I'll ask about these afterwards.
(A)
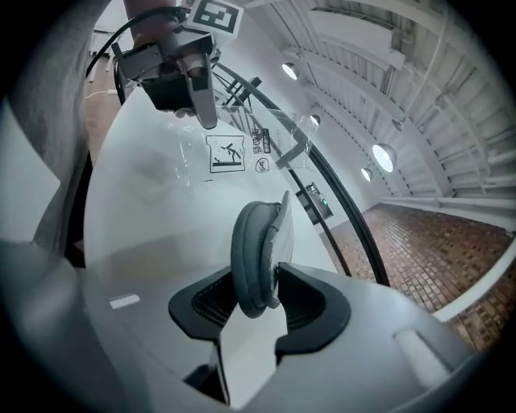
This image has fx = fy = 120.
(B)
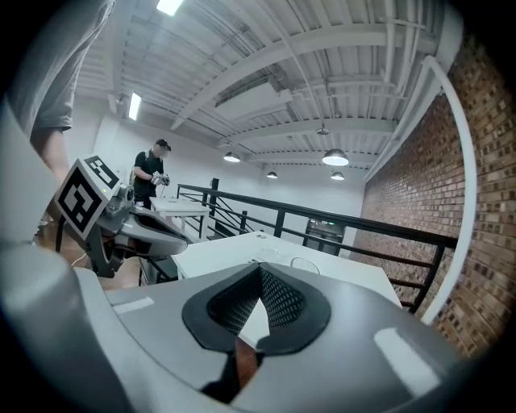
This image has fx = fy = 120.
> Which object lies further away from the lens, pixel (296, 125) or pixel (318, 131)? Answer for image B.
Pixel (296, 125).
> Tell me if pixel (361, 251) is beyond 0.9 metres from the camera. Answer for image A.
Yes.
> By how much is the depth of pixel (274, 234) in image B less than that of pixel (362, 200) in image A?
3.04 metres.
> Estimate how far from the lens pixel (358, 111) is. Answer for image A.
2.50 metres.
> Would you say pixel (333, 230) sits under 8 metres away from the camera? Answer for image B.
Yes.
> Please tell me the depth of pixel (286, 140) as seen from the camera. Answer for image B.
3.79 metres.
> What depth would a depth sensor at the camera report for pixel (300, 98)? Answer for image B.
1.90 metres.
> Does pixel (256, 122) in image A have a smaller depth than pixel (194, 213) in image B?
Yes.
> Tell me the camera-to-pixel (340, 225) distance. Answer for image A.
4.65 metres.
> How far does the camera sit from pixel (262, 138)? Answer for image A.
0.20 metres.
